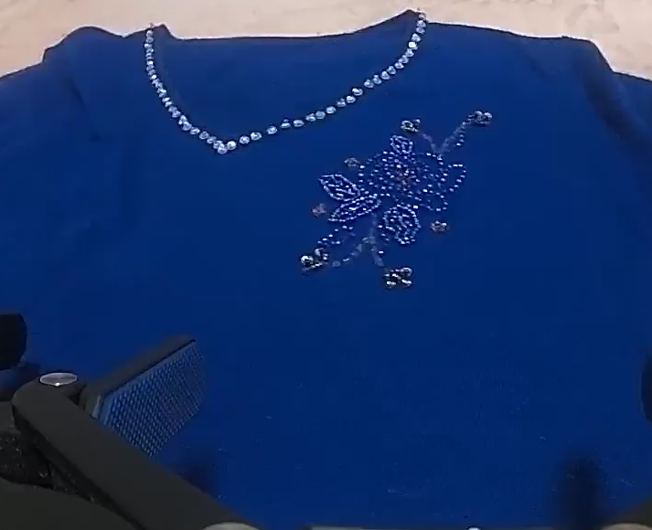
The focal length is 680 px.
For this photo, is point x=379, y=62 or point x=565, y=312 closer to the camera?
point x=565, y=312
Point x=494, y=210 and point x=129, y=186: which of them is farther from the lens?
point x=129, y=186
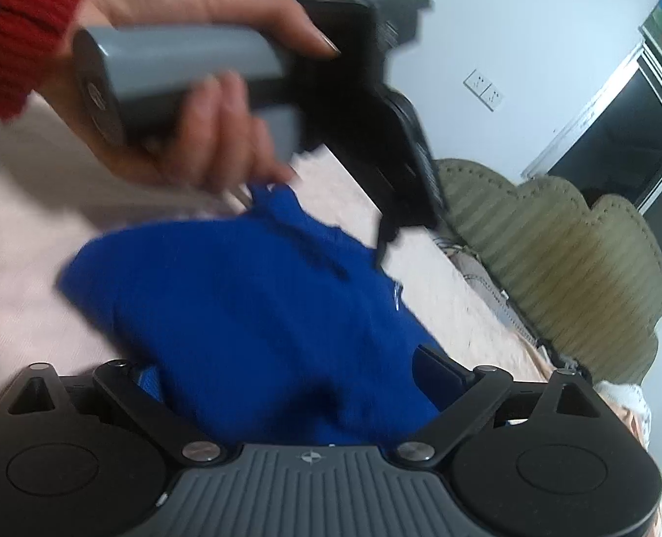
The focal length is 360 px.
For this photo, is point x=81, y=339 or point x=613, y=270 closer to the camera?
point x=81, y=339
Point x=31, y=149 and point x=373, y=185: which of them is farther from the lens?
point x=373, y=185
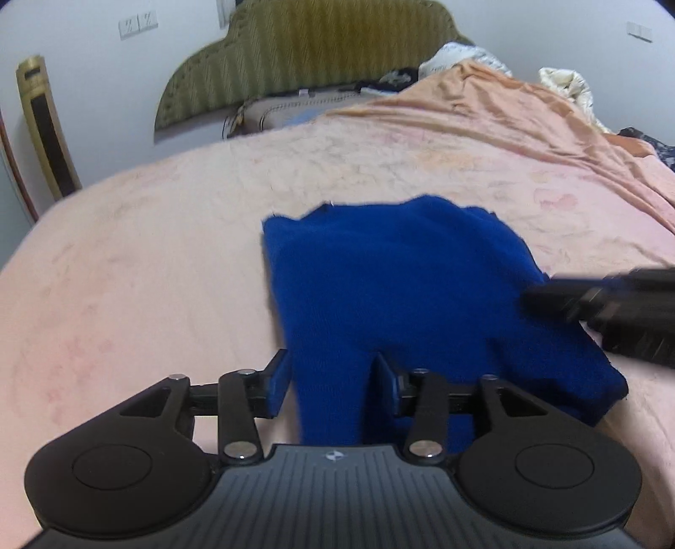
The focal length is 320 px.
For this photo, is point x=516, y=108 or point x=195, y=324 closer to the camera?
point x=195, y=324
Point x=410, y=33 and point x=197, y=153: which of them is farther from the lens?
point x=410, y=33
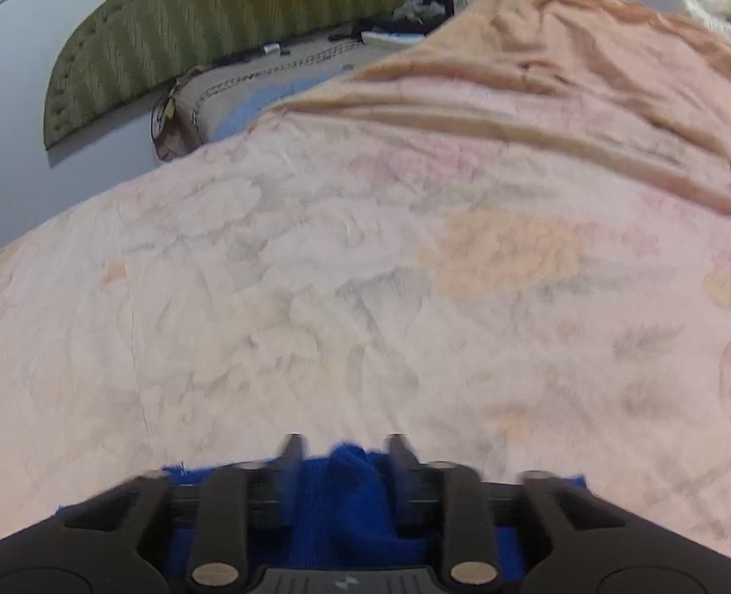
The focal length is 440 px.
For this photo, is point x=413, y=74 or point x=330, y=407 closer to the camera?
point x=330, y=407
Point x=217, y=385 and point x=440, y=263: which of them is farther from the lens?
point x=440, y=263
